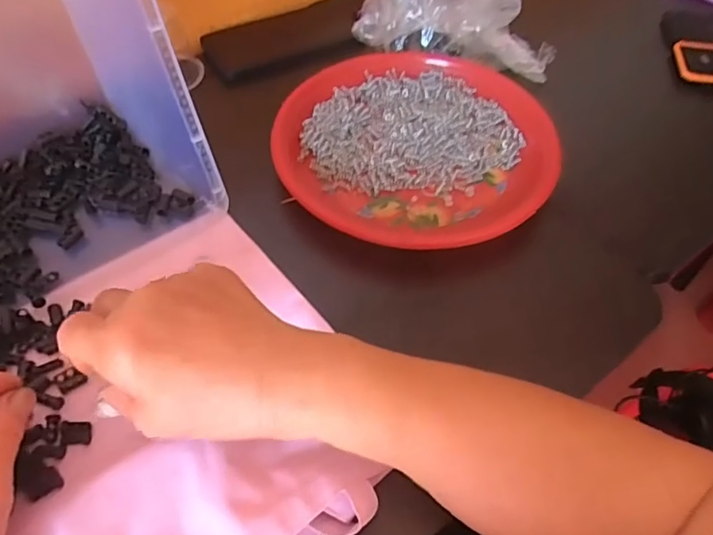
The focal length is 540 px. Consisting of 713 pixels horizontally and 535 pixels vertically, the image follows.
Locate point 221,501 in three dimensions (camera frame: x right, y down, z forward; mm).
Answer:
(-70, 123, 287)

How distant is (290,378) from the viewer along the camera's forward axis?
0.254 metres

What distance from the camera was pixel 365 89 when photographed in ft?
1.713

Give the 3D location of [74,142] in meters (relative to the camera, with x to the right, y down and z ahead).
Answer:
(-0.234, -0.104, 0.461)

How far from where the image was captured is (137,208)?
16.90 inches

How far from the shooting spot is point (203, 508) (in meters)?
0.288

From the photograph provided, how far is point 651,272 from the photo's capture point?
407 millimetres

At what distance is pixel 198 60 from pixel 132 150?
0.485 feet

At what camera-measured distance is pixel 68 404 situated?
343 millimetres

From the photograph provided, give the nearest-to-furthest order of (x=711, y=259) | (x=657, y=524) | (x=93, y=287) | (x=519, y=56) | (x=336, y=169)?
(x=657, y=524)
(x=93, y=287)
(x=336, y=169)
(x=519, y=56)
(x=711, y=259)

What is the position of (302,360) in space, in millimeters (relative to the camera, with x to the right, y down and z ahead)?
(-25, 44, 260)

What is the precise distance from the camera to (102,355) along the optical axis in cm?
24.6

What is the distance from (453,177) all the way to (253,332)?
25.7cm

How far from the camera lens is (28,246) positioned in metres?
0.413

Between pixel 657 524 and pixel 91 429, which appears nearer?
pixel 657 524

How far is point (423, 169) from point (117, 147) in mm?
258

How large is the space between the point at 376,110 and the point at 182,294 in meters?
0.304

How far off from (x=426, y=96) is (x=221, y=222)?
0.767 feet

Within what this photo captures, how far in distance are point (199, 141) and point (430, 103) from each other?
0.230 meters

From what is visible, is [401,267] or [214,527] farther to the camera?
[401,267]

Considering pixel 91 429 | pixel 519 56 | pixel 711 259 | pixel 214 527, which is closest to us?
pixel 214 527

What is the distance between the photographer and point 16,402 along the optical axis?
0.298 m

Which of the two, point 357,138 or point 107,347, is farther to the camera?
point 357,138
